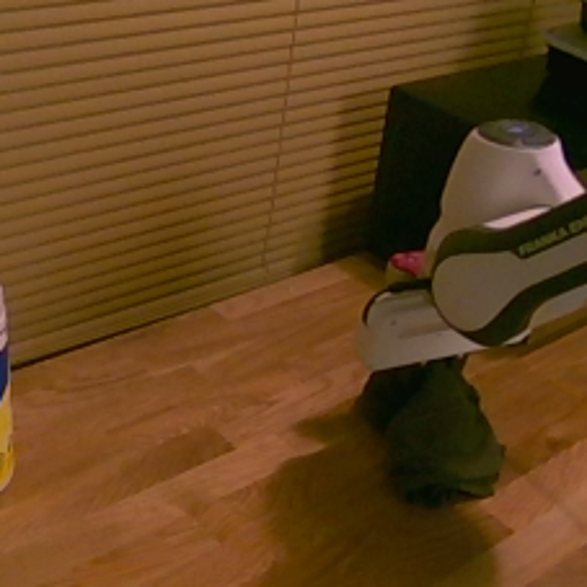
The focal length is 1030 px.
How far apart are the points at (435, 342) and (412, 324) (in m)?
0.046
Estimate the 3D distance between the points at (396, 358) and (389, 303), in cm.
6.4
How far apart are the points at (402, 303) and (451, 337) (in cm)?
7.5
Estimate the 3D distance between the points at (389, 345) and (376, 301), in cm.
5.0
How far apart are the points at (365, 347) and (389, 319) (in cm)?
4.2
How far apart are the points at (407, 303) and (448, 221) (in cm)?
9.3
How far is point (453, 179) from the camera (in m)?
0.907
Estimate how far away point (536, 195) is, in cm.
86.7
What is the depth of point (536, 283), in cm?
77.1
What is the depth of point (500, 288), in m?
0.792
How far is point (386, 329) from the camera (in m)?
0.971
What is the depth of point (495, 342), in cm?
82.2
